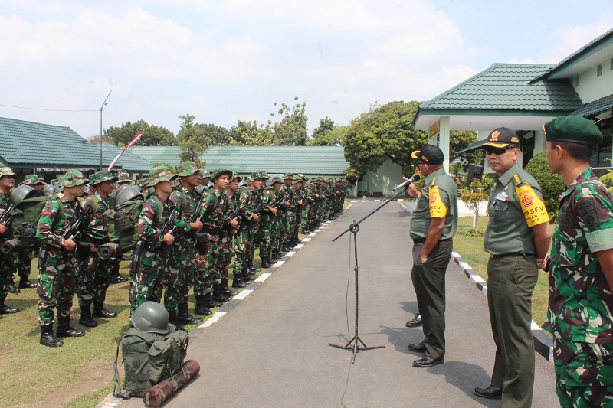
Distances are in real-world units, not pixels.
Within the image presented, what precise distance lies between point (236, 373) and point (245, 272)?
13.3 feet

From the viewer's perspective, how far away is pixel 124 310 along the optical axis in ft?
23.0

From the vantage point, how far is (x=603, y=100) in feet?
47.1

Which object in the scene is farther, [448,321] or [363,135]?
[363,135]

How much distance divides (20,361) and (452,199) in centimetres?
471

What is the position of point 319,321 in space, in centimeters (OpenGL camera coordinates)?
(17, -152, -614)

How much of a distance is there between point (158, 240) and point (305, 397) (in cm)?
244

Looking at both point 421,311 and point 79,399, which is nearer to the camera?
point 79,399

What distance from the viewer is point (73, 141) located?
25141 millimetres

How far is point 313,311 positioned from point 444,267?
97.5 inches

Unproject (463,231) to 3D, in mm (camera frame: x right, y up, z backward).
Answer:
(4835, -847, -14656)

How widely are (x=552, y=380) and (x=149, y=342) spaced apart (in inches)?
142

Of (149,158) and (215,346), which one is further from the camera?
(149,158)

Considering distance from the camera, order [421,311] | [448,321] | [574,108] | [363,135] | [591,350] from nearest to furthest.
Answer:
[591,350] < [421,311] < [448,321] < [574,108] < [363,135]

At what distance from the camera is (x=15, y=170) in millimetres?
18375

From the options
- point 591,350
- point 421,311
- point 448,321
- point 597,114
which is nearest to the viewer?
point 591,350

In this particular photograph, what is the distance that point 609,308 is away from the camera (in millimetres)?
2363

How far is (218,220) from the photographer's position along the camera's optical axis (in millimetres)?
6984

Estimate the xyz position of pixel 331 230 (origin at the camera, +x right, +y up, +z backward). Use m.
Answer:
(0.89, -0.93, -17.09)

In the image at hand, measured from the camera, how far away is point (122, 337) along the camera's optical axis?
166 inches

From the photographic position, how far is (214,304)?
7.04 meters

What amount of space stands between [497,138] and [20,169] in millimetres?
19404

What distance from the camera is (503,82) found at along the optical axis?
18688mm
